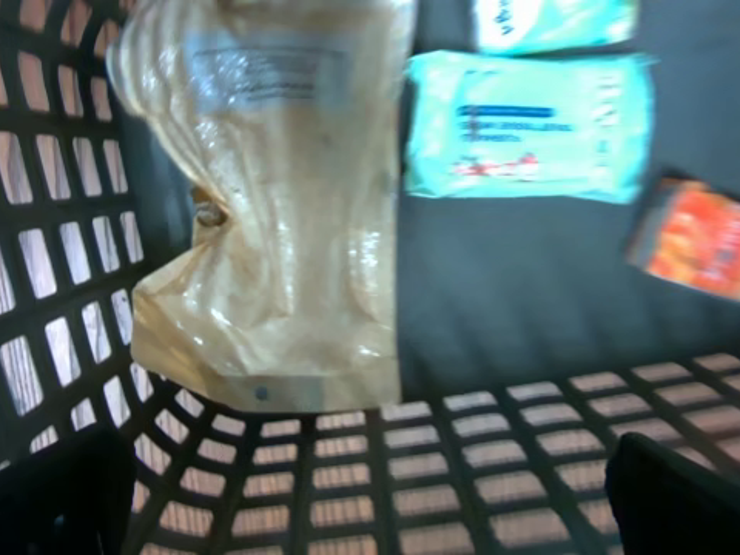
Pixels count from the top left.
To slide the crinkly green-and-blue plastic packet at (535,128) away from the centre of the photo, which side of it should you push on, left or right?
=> left
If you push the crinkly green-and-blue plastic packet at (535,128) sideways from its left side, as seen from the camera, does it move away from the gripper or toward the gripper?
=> away from the gripper
